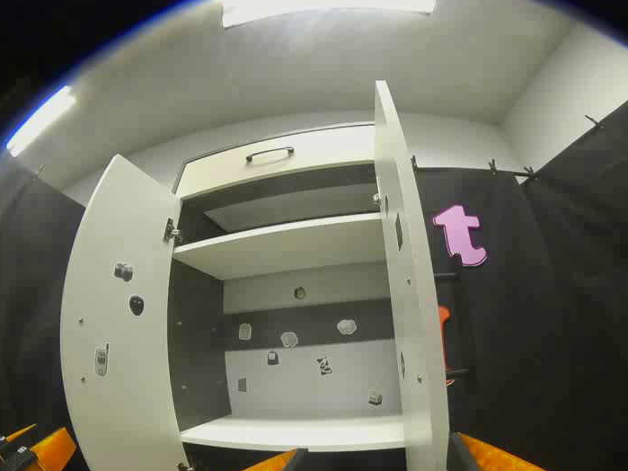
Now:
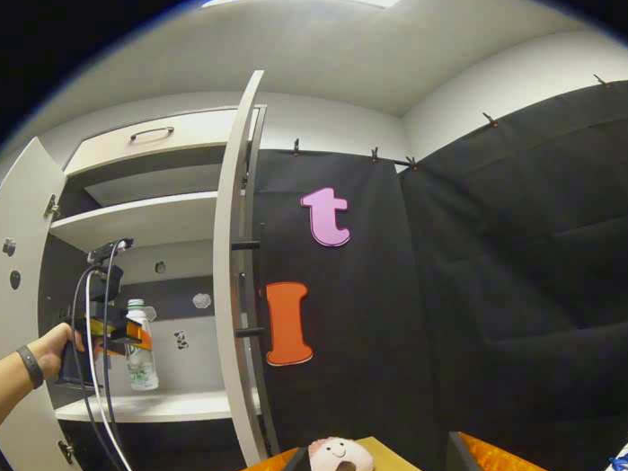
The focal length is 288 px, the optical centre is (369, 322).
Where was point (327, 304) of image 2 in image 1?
[473, 327]
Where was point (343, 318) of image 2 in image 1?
[488, 341]
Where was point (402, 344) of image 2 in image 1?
[545, 367]
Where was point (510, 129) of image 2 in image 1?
[618, 131]
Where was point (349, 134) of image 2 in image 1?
[455, 147]
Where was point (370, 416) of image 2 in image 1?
[509, 442]
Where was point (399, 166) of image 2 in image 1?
[520, 178]
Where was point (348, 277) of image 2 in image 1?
[491, 298]
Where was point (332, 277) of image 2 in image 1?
[475, 299]
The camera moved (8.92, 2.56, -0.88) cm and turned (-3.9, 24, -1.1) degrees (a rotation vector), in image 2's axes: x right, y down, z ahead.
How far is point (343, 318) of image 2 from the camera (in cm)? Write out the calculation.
Same point in image 1: (488, 341)
Lens distortion: too large to triangulate
Depth by eye: about 104.9 cm
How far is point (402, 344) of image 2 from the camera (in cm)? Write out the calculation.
Same point in image 1: (545, 367)
Lens distortion: too large to triangulate
Depth by eye: about 112.0 cm
